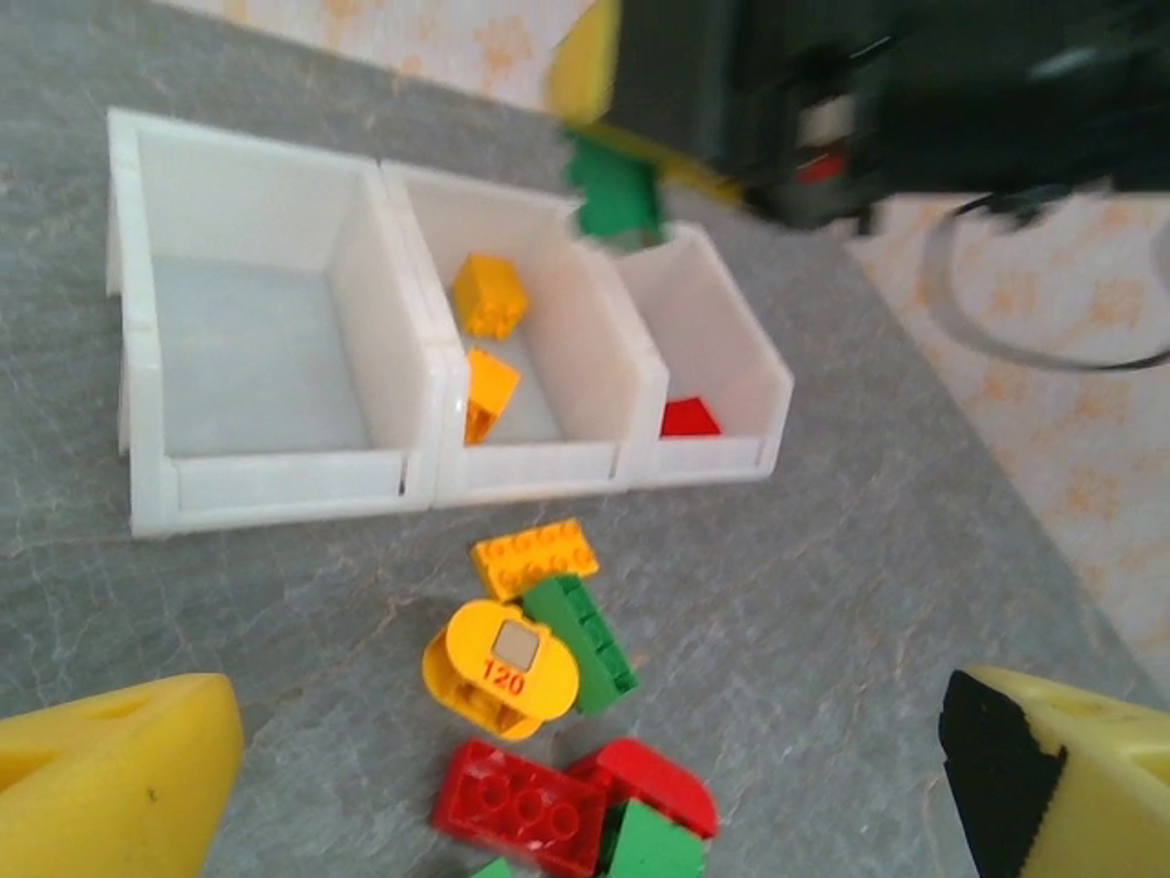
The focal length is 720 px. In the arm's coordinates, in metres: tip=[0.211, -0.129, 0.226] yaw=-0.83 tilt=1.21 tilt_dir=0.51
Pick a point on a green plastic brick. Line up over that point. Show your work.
Green plastic brick: pixel (615, 183)
Going straight down, the gripper lands: below the picture
Offset right in the picture: about 0.023 m
Offset up in the picture: about 0.175 m
Picture right, in the arm's axes = (cos(yaw), sin(yaw)) = (cos(-0.83), sin(-0.83)) = (0.675, -0.738)
Picture up, in the arm's axes = (-sin(yaw), cos(yaw)) = (0.738, 0.675)
Move = offset right * picture right + offset up * picture up = 0.023 * (0.675, -0.738) + 0.175 * (0.738, 0.675) = (0.145, 0.101) m
Target = tip + move = (0.211, -0.129) + (0.145, 0.101) = (0.356, -0.028) m
Length of the move = sqrt(0.145^2 + 0.101^2) = 0.177 m
Lined up already (within 0.02 m)? 0.177 >= 0.02, so no
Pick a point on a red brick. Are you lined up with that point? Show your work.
Red brick: pixel (688, 417)
Going straight down, the gripper lands: below the picture
Offset right in the picture: about 0.189 m
Offset up in the picture: about 0.282 m
Picture right, in the arm's axes = (cos(yaw), sin(yaw)) = (cos(-0.83), sin(-0.83)) = (0.675, -0.738)
Picture up, in the arm's axes = (-sin(yaw), cos(yaw)) = (0.738, 0.675)
Move = offset right * picture right + offset up * picture up = 0.189 * (0.675, -0.738) + 0.282 * (0.738, 0.675) = (0.336, 0.051) m
Target = tip + move = (0.211, -0.129) + (0.336, 0.051) = (0.547, -0.078) m
Length of the move = sqrt(0.336^2 + 0.051^2) = 0.340 m
Lined up (within 0.02 m)? 0.340 >= 0.02, so no
